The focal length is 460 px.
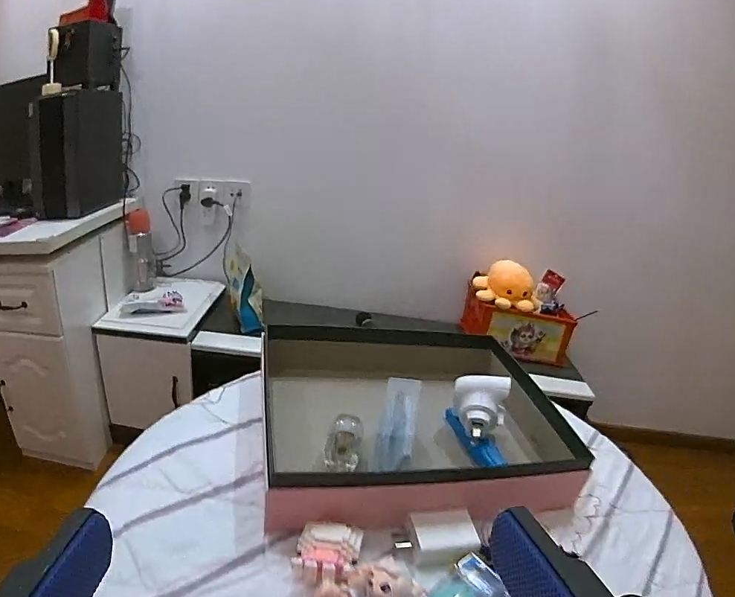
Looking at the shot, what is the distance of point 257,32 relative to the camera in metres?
1.211

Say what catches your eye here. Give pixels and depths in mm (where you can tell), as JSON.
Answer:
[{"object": "clear packet", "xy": [394, 424]}, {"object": "small glass bottle", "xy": [345, 443]}, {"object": "round striped table", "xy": [174, 484], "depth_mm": 321}]

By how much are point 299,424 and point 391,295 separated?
111.8 cm

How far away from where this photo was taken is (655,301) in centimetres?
153.9

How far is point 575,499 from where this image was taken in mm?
364

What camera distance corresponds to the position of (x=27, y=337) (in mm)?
953

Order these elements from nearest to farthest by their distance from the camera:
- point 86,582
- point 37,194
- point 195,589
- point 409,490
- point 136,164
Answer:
point 86,582, point 195,589, point 409,490, point 37,194, point 136,164

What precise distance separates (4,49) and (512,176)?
1.865 m

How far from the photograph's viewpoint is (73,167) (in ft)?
3.333

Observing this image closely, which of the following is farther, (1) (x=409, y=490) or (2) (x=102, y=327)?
(2) (x=102, y=327)

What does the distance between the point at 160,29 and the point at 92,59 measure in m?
0.294

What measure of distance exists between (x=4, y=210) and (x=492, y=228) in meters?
1.567

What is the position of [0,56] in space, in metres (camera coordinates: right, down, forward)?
(-1.285, -1.011, 1.128)

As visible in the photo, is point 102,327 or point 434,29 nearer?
point 102,327

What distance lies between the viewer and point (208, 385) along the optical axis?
1220 millimetres

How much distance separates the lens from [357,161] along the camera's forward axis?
54.02 inches

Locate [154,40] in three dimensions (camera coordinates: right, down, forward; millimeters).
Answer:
(-627, -864, 1191)

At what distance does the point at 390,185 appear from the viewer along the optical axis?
1.402 meters
